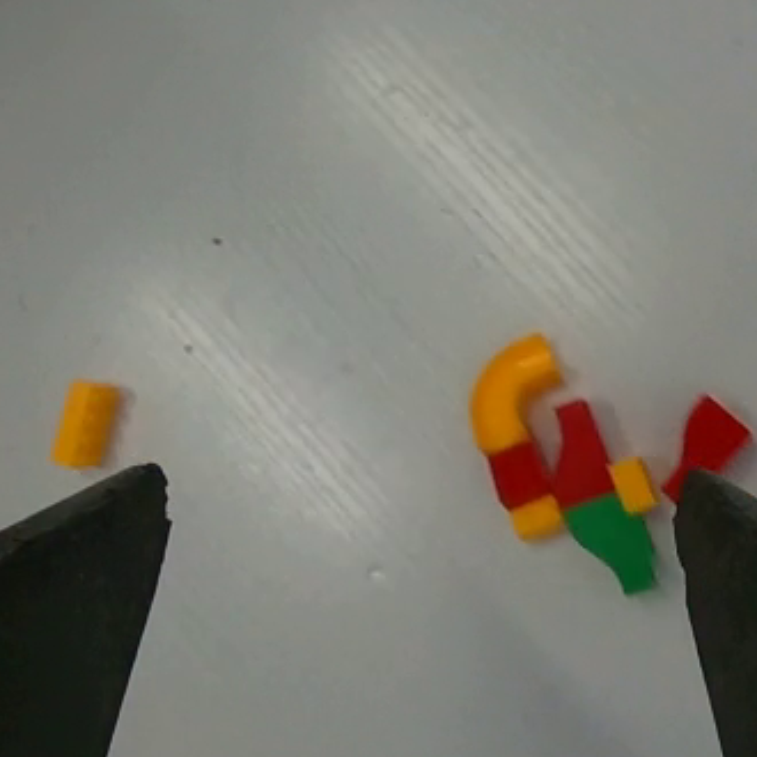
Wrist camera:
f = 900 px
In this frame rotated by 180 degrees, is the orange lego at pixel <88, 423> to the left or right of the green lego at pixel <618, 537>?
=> right
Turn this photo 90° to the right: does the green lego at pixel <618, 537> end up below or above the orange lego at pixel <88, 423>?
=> below
